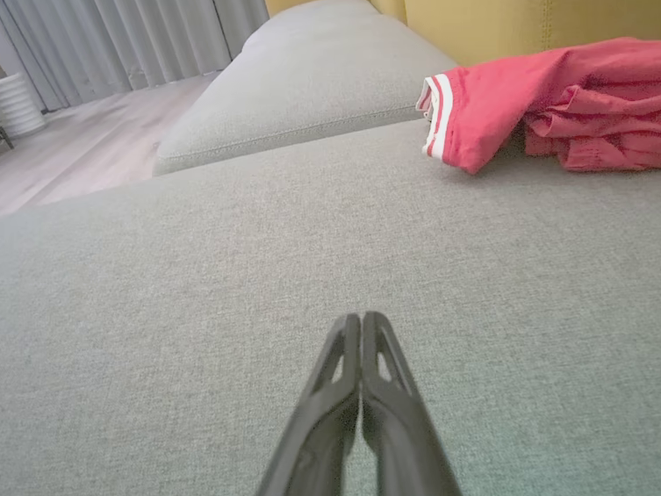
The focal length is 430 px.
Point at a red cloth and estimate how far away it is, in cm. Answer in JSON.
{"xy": [630, 104], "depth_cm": 25.3}
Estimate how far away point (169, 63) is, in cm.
350.6
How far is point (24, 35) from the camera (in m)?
3.285
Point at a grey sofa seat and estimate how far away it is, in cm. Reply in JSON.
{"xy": [322, 80], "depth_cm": 73.5}
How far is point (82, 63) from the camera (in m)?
3.447
